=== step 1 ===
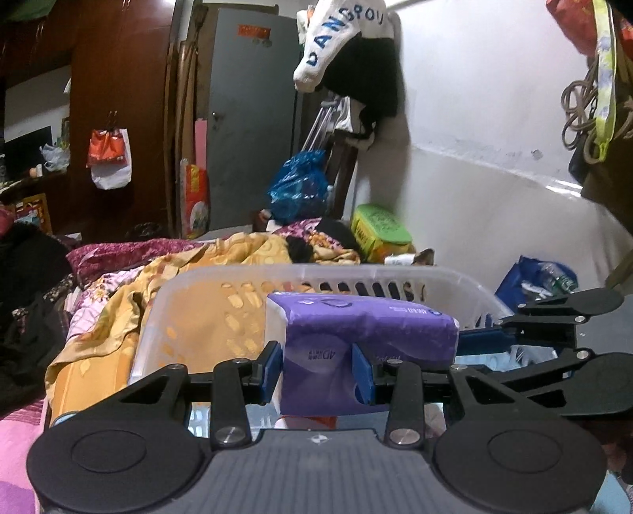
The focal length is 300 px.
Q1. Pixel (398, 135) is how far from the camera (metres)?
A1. 1.12 m

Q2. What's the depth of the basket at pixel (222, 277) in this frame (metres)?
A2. 0.22 m

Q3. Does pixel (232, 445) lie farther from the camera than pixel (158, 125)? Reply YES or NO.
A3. NO

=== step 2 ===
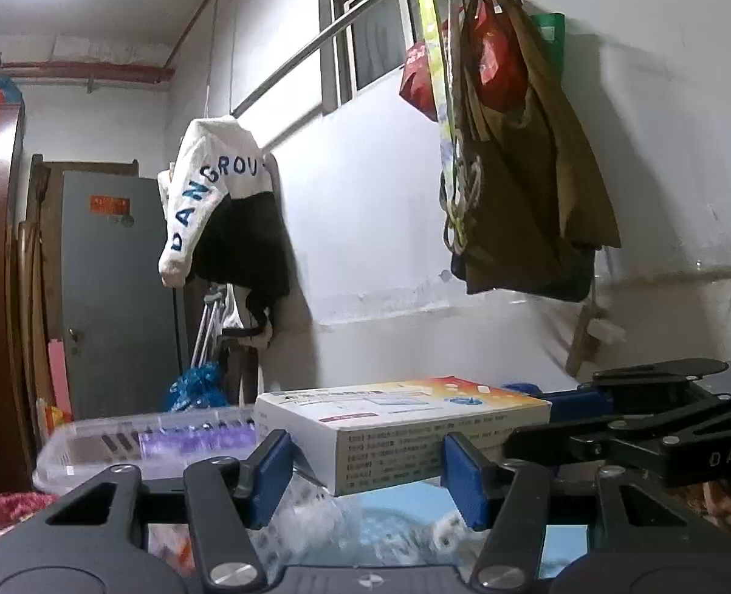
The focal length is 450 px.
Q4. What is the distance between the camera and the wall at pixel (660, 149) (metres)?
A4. 0.66 m

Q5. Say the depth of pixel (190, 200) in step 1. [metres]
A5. 2.12 m

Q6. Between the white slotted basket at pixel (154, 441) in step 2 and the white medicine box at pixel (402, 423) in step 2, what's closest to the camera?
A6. the white medicine box

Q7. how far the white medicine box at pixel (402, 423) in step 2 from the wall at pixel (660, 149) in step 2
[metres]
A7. 0.79 m

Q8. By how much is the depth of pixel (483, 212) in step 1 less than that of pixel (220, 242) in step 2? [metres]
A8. 0.60 m

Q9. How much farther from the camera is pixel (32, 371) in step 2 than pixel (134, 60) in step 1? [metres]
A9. 0.72 m

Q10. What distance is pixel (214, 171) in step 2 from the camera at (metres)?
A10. 1.39 m

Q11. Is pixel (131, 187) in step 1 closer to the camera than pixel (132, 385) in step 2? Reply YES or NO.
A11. YES

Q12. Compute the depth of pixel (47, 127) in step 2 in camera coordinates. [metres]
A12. 2.36 m

